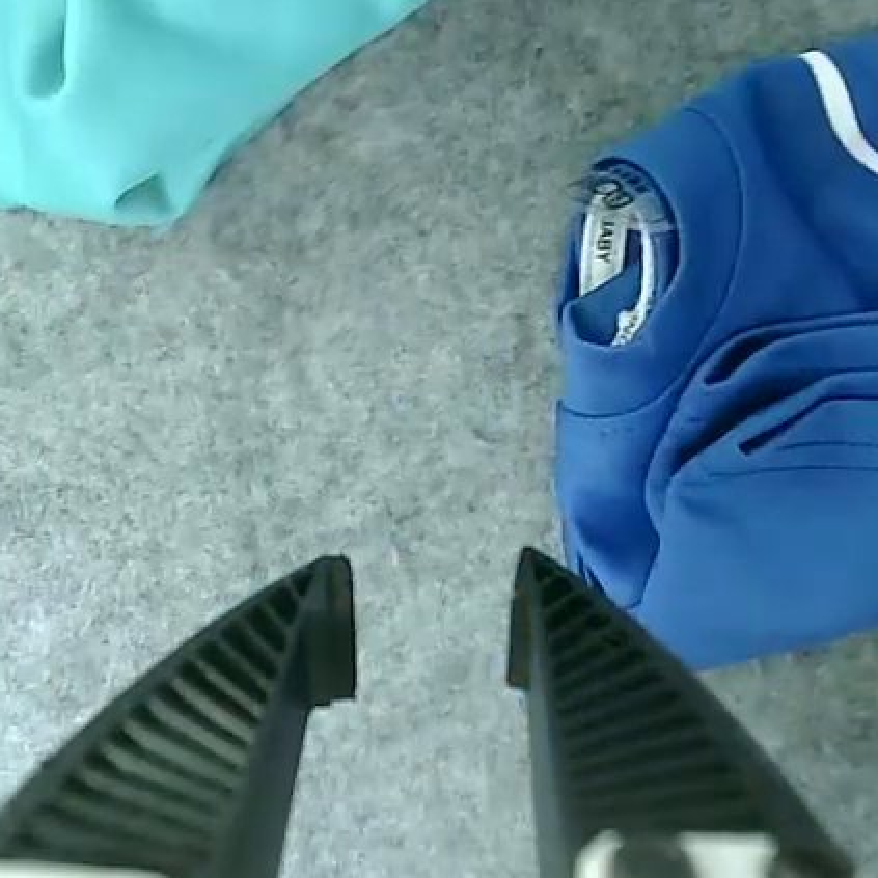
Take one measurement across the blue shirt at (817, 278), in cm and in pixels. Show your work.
Physical size: about 13.8 cm
Opposite edges: (817, 52), (817, 642)
Apparent size = 642 - 52 = 590 px
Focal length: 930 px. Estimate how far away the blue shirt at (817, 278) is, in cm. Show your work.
Depth = focal length * physical size / apparent size = 930 * 13.8 / 590 = 21.8 cm
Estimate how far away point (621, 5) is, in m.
0.23
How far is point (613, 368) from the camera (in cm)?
20.7
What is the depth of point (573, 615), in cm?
11.8
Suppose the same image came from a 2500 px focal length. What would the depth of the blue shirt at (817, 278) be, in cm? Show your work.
Depth = focal length * physical size / apparent size = 2500 * 13.8 / 590 = 58.5 cm
